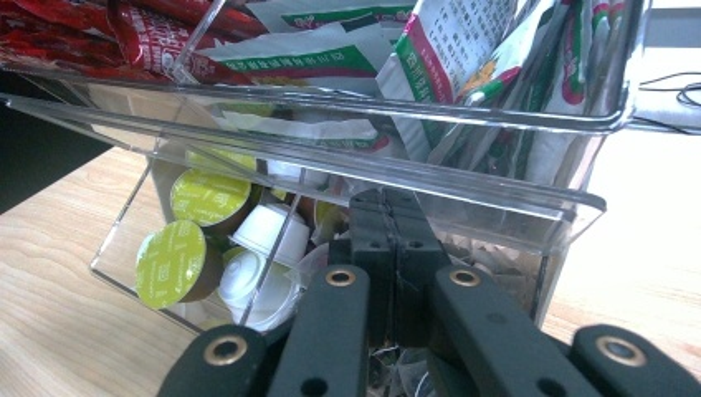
Work out how far point <152, 300> is from the camera's viewpoint.
Roughly 20 cm
How far away does point <134, 212> sit from the point where this was shot?
Roughly 25 cm
At what distance from the camera does point <404, 363> appear?
Roughly 17 cm
